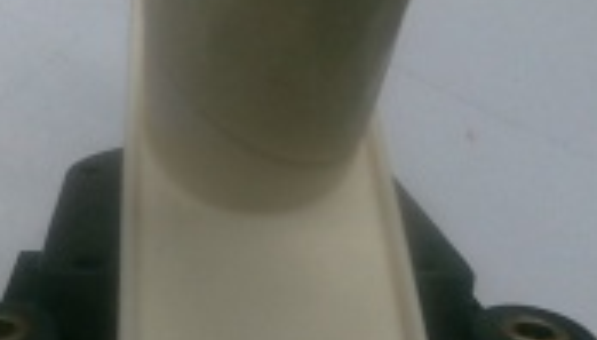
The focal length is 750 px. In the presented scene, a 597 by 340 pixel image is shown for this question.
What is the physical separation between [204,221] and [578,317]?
180mm

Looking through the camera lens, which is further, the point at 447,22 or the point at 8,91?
the point at 447,22

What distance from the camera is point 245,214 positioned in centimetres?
8.4

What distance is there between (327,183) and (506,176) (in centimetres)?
18.9

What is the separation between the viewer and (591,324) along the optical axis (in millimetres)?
234

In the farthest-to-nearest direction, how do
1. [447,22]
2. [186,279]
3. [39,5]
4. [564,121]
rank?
[447,22] → [564,121] → [39,5] → [186,279]

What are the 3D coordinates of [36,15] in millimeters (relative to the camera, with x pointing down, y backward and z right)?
(-57, -262, -96)

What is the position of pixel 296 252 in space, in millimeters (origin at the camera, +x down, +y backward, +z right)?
(9, -82, 0)

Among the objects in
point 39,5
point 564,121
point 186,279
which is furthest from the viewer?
point 564,121

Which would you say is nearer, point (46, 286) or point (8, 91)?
point (46, 286)

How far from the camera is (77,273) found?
3.18 inches

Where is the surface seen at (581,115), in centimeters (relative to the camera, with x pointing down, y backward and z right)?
(-2.0, -29.7, 10.2)

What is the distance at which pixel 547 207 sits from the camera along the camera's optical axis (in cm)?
26.1

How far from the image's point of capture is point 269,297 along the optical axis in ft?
0.255

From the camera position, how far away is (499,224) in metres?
0.251

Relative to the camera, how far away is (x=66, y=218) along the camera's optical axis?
0.292ft

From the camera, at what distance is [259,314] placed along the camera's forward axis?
0.076 metres

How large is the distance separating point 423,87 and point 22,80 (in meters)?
0.144

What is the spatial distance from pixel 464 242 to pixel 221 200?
16.9 centimetres

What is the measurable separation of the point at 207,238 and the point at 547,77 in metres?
0.252

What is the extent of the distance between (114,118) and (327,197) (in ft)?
0.541

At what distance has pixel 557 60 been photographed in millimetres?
317
